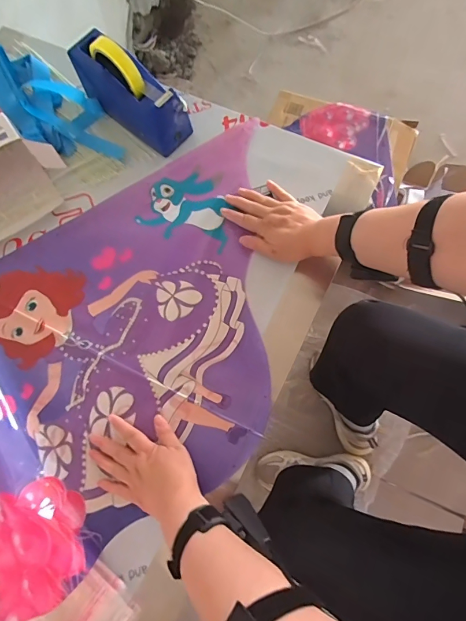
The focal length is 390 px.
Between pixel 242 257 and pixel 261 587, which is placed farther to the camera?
pixel 242 257

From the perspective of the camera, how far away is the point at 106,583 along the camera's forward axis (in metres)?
0.470

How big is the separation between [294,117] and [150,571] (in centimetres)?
103.9

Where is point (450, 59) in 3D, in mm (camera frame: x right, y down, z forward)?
(664, -766, 1178)

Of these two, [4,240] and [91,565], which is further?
[4,240]

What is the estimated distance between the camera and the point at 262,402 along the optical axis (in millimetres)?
533

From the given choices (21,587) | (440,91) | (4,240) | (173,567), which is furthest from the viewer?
(440,91)

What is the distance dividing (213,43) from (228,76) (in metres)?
0.154

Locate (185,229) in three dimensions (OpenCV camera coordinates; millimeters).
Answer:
(-76, -128, 613)

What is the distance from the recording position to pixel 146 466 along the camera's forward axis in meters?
0.488

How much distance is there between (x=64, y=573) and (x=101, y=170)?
576mm

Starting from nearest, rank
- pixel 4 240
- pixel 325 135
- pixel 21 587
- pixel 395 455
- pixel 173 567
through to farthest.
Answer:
pixel 173 567, pixel 21 587, pixel 4 240, pixel 395 455, pixel 325 135

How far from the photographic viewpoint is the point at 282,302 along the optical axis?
0.638m

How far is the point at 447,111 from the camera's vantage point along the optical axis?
1.128 meters

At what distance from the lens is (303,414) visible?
0.947 meters

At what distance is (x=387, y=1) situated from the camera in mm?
1275

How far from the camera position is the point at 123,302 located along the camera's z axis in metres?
0.586

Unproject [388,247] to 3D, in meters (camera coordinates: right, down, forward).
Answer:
(0.169, -0.068, 0.418)

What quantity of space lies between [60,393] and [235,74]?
113.0cm

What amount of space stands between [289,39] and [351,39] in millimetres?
203

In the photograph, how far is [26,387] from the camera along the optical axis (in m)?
0.556

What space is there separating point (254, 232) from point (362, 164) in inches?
8.51
